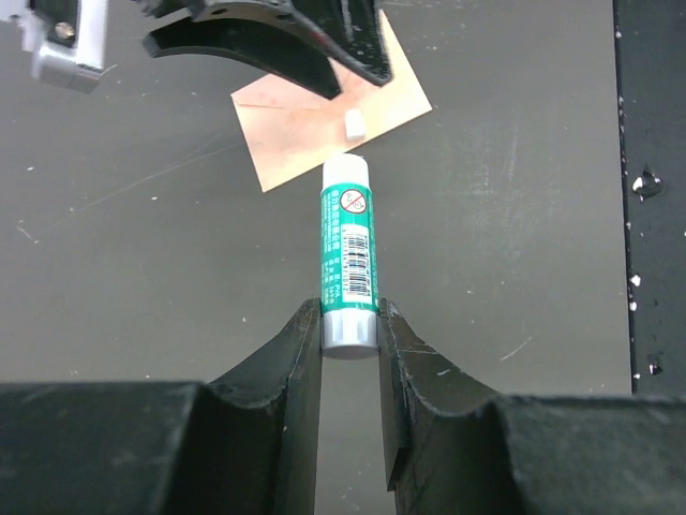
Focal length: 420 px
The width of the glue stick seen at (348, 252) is 0.7 inches.
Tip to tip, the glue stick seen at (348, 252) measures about 2.9 inches.
